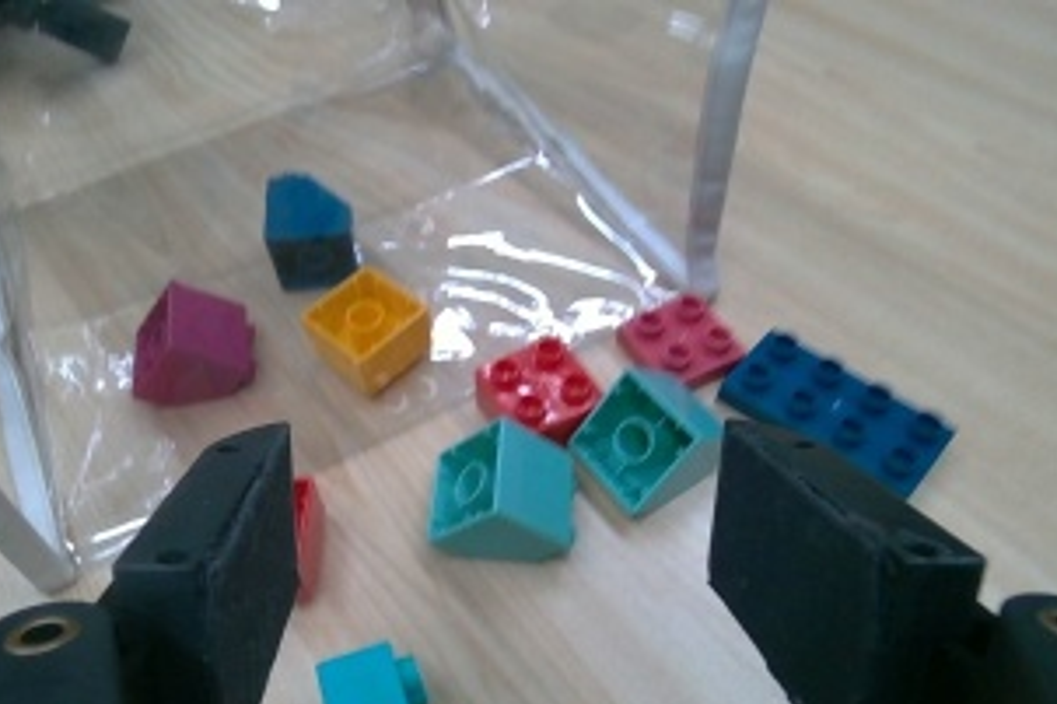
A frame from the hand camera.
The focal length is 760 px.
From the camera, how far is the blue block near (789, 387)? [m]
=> 0.244 m
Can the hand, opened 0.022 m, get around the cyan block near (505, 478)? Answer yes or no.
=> no
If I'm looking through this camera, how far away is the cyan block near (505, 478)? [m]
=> 0.210 m
